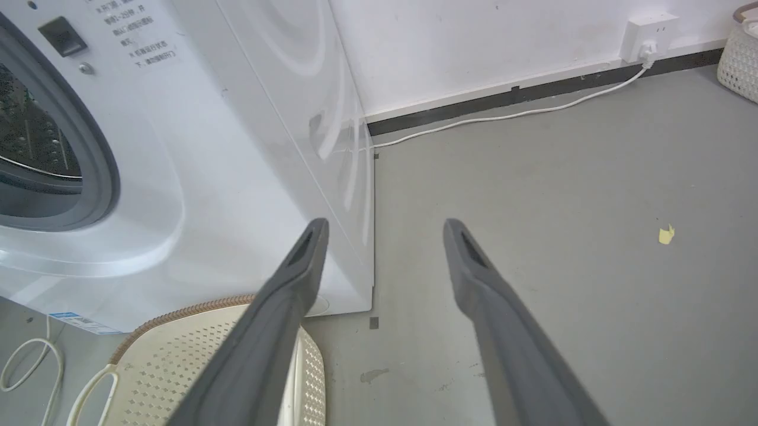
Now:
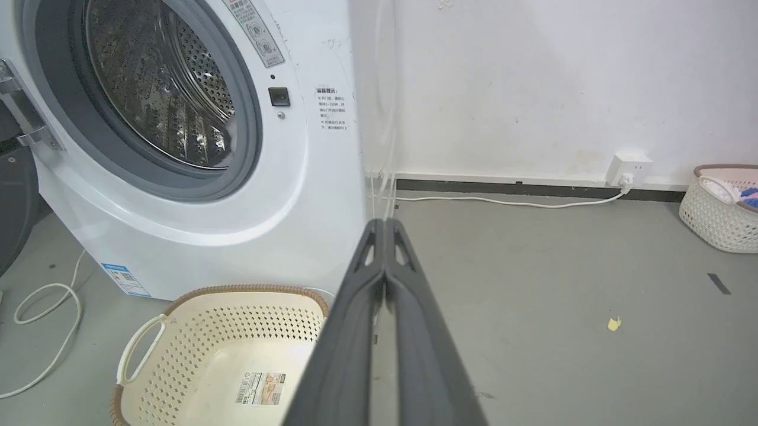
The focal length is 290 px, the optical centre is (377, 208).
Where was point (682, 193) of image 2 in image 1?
[718, 50]
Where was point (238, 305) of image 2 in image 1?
[199, 328]
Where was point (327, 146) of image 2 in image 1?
[168, 96]
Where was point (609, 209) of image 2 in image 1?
[630, 93]
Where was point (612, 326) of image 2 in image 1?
[664, 239]
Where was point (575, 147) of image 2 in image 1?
[577, 22]
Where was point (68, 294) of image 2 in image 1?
[47, 348]
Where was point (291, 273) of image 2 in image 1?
[240, 280]
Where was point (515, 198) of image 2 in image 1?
[514, 108]
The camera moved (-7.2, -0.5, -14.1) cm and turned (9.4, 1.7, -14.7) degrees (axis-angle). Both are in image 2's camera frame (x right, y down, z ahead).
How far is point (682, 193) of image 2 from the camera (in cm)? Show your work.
Same point in image 1: (718, 50)
Lens distortion: too large to triangulate
Estimated depth ≈ 86.1 cm
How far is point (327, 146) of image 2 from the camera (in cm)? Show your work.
Same point in image 1: (168, 96)
Lens distortion: small
Without the rotation = (168, 96) rotated by (-9.4, -1.7, 14.7) degrees = (196, 98)
Shift in x = 196 - 327 = -131 px
Pixels from centre = 196 - 377 = -181 px
Depth = (focal length × move right - pixels from centre × move ahead) / shift = (290 × (-7.2) - (-181) × (-14.1)) / (-131) = (-2088 - 2552.1) / (-131) = -4640.1 / (-131) = 35.4 cm
